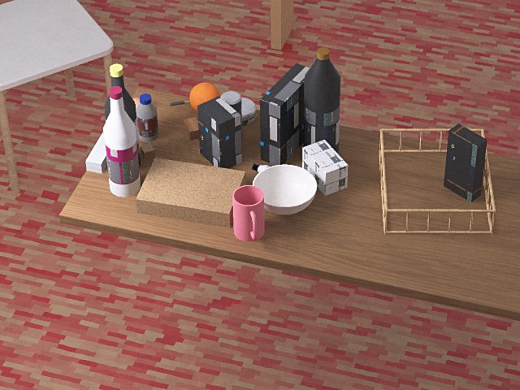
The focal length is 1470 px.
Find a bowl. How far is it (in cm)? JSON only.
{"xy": [286, 188], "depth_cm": 361.2}
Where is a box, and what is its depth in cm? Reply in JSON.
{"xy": [465, 162], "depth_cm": 351.9}
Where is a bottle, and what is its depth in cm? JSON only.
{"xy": [147, 119], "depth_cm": 371.7}
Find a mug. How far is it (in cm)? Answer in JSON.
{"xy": [249, 213], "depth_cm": 342.5}
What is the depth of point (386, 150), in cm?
371.6
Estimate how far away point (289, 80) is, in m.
3.633
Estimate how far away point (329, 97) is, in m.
3.564
